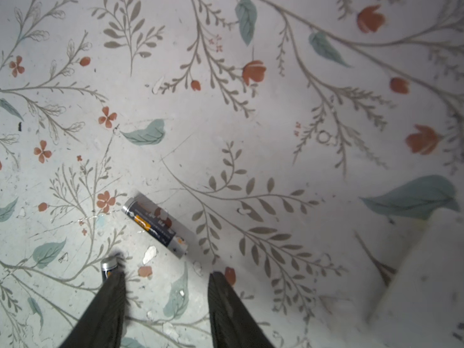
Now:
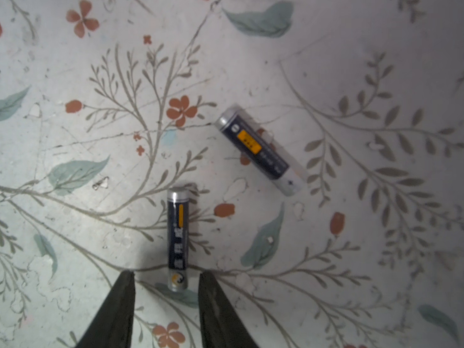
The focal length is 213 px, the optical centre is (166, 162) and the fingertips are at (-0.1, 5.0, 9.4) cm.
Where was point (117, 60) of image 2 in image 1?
[63, 173]
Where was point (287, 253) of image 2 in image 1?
[197, 304]
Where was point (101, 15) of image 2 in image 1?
[52, 147]
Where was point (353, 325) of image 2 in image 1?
out of view
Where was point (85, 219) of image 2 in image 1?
[56, 284]
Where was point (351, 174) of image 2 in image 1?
[231, 234]
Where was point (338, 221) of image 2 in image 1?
[230, 274]
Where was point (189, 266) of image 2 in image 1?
[127, 318]
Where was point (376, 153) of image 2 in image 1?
[246, 216]
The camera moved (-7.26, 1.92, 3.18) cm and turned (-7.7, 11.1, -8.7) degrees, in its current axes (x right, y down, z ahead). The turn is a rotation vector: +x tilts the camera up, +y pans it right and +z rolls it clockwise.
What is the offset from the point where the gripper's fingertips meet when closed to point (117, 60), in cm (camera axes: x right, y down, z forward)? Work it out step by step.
Match in image 1: (63, 173)
Lens distortion: small
With the camera's turn undone = (63, 173) rotated by (7.7, -11.1, 8.7) degrees = (7, 123)
Shift in x = 7 - 117 = -110 px
Pixels from centre = 7 - 166 = -159 px
Depth = (focal length × move right - pixels from centre × move ahead) / shift = (213 × (-7.26) - (-159) × 3.18) / (-110) = (-1546.38 - (-505.62)) / (-110) = -1040.76 / (-110) = 9.5 cm
Right of the camera ≈ -2.2 cm
Down from the camera ≈ -4.3 cm
From the fingertips = (right, down, depth) - fingertips = (-2.2, -4.3, 9.5) - (-0.1, 5.0, 9.4) = (-2.1, -9.3, 0.1) cm
If I closed now, would that point be between the fingertips? no
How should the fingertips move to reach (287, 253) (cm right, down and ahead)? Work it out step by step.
Match in image 1: (197, 304)
Lens distortion: small
With the camera's turn undone = (197, 304) rotated by (7.7, -11.1, 8.7) degrees = (137, 266)
Shift in x = 137 - 287 = -150 px
Pixels from centre = 137 - 166 = -29 px
Depth = (focal length × move right - pixels from centre × move ahead) / shift = (213 × (-7.26) - (-29) × 3.18) / (-150) = (-1546.38 - (-92.22)) / (-150) = -1454.16 / (-150) = 9.7 cm
Right of the camera ≈ 5.5 cm
Down from the camera ≈ 3.9 cm
From the fingertips = (right, down, depth) - fingertips = (5.5, 3.9, 9.7) - (-0.1, 5.0, 9.4) = (5.6, -1.1, 0.3) cm
If I closed now, would that point be between the fingertips? no
